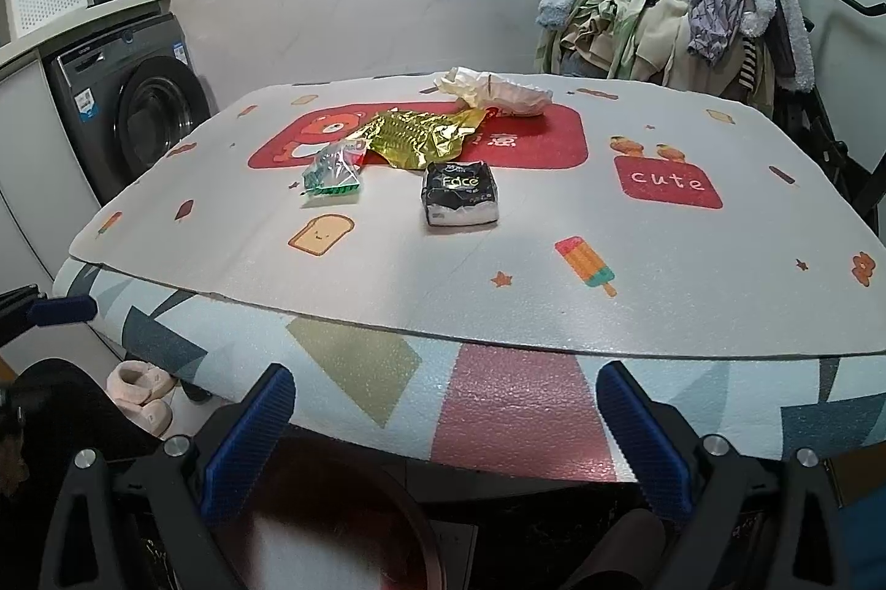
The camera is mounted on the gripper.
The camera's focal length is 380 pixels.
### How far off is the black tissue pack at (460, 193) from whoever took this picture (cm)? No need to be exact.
It's roughly 26 cm from the lens.

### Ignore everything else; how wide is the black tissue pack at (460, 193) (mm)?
That'd be about 53 mm.

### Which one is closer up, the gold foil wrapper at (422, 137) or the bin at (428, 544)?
The bin, I think.

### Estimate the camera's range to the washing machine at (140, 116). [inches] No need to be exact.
Close to 34 in.

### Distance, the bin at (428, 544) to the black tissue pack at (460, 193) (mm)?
Close to 271 mm.

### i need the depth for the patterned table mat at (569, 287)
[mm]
Looks like 208 mm.

